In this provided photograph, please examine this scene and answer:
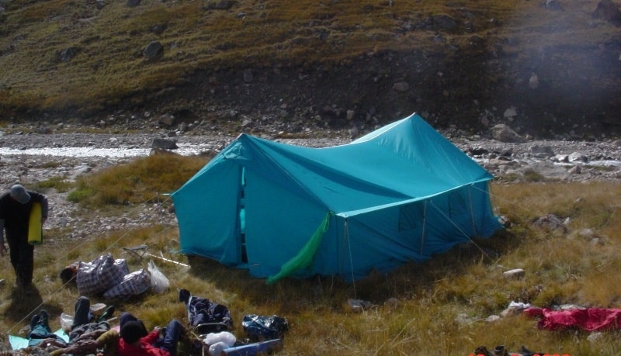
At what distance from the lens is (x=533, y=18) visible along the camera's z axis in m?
42.9

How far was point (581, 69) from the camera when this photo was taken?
1452 inches

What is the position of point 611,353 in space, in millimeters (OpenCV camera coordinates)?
(2820, 1645, 6707)

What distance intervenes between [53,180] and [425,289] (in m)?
13.6

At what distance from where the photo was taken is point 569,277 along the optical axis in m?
9.41

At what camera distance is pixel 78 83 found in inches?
1591

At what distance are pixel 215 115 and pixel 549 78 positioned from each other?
16.9 m

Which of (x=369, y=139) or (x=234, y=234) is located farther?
(x=369, y=139)

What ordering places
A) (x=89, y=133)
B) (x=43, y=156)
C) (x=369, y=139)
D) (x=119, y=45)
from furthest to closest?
1. (x=119, y=45)
2. (x=89, y=133)
3. (x=43, y=156)
4. (x=369, y=139)

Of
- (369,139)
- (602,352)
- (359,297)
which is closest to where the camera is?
(602,352)

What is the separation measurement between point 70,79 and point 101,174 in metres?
24.0

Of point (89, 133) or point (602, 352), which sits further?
point (89, 133)

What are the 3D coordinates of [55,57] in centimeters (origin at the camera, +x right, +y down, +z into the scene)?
(-1591, -755, 4462)

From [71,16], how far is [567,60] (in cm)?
3373

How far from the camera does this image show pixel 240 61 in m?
38.8

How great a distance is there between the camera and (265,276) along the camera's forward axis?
10500 millimetres

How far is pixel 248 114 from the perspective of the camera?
34.9 meters

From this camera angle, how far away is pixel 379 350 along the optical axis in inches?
293

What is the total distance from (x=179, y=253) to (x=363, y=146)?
149 inches

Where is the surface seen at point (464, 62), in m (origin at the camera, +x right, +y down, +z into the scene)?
(8.00, -6.01, 37.16)

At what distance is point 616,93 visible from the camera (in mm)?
35062

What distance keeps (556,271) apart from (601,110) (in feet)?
87.2
